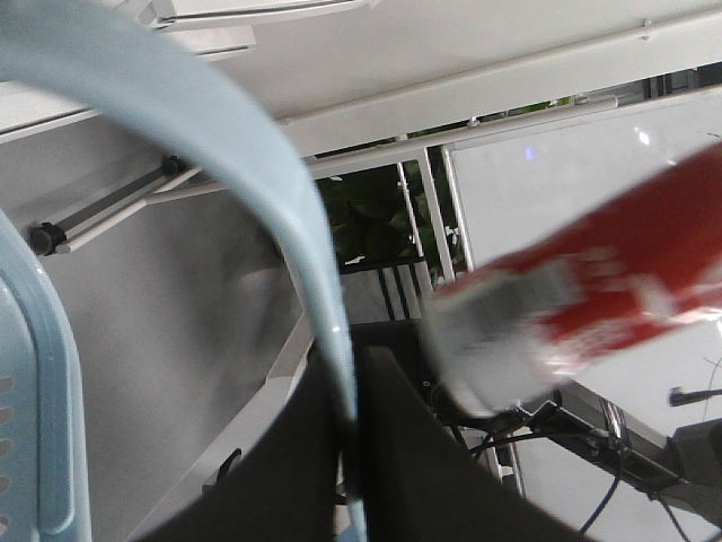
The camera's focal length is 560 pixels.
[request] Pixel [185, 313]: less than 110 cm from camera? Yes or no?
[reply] no
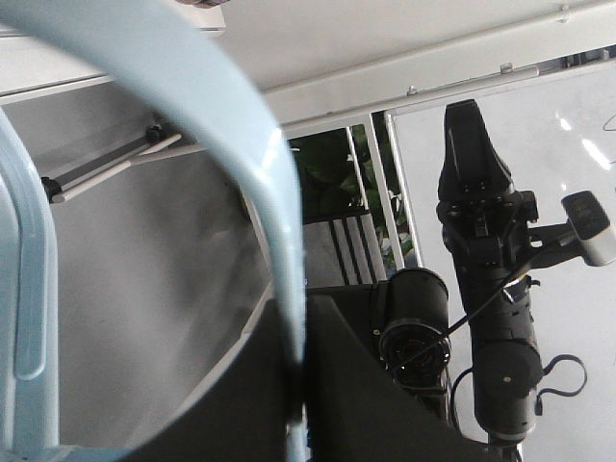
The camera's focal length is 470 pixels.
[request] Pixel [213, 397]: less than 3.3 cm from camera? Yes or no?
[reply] no
